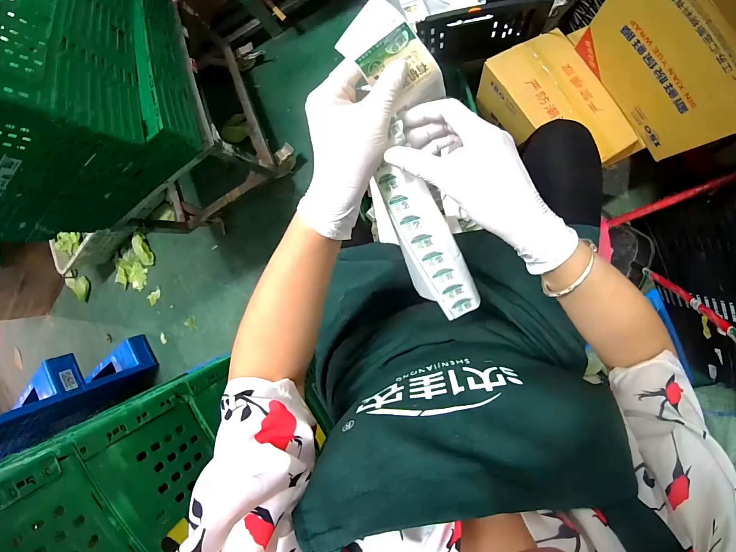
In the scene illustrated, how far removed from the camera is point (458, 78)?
90.9 cm

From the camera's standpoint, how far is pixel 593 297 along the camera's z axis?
0.878 feet

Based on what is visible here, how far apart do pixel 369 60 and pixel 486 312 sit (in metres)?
0.33

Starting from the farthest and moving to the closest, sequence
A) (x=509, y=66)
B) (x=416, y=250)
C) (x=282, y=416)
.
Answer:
1. (x=509, y=66)
2. (x=416, y=250)
3. (x=282, y=416)

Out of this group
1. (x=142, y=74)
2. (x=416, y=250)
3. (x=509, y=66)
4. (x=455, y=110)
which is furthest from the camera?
(x=509, y=66)

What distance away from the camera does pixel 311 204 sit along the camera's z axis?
0.958ft

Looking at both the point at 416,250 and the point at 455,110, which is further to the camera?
the point at 416,250

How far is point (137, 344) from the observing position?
136.2 centimetres

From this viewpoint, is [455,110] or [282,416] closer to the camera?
[455,110]

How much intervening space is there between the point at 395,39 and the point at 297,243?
7.37 inches

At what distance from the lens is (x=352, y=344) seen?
1.769 feet

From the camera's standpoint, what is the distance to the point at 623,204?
0.94m

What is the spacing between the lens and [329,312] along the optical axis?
0.58 metres

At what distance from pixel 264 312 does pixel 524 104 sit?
681 mm

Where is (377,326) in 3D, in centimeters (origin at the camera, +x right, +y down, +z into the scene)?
(1.4, 7.5, 54.3)

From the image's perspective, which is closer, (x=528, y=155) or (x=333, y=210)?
(x=333, y=210)

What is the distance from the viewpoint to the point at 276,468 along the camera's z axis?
22.9cm

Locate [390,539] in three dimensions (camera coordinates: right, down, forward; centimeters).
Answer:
(1.1, 15.9, 17.9)

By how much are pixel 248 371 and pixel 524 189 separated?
0.962 feet

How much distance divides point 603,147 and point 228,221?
3.962 feet

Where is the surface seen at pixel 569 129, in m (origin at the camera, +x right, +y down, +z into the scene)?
(0.296, -0.219, 0.453)

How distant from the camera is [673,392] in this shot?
229mm

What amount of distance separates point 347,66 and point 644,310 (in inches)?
13.47
